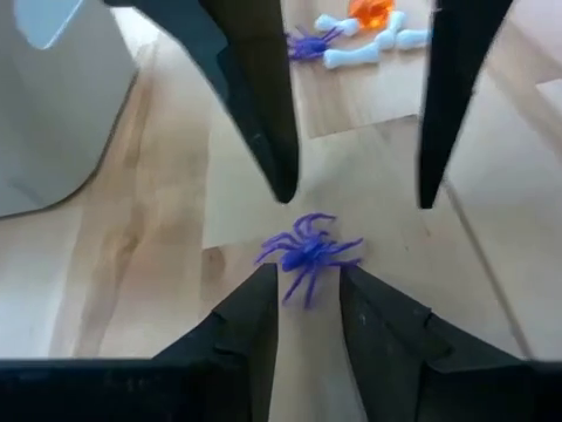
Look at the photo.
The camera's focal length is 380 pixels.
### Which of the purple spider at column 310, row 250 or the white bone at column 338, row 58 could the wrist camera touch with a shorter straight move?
the purple spider

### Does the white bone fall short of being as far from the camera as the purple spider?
no

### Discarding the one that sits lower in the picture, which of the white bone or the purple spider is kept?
the white bone

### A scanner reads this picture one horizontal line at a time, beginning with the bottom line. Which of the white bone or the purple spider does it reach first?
the purple spider

